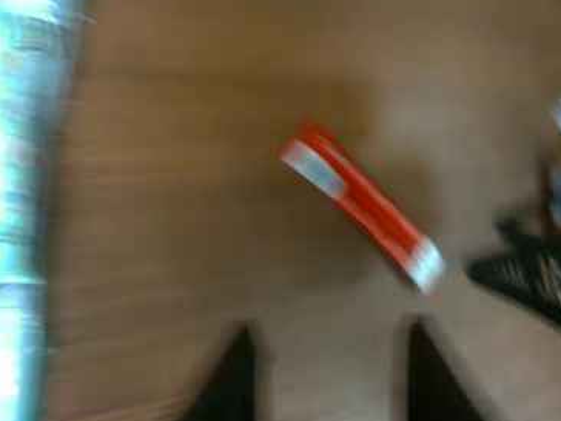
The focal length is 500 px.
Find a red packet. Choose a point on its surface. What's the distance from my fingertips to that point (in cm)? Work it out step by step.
Where the fingertips would meet: at (340, 345), depth: about 9.5 cm
Red packet: at (315, 156), depth: about 31.7 cm
Ahead = object depth - fingertip depth = 31.7 - 9.5 = 22.2 cm
Right of the fingertips: about -1.8 cm
Down from the fingertips: about -4.1 cm
Straight-line distance = sqrt(ahead^2 + right^2 + down^2) = sqrt(22.2^2 + (-1.8)^2 + (-4.1)^2) = 22.6 cm
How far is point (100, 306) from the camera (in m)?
0.254
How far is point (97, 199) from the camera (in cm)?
25.1
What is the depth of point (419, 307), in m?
0.373
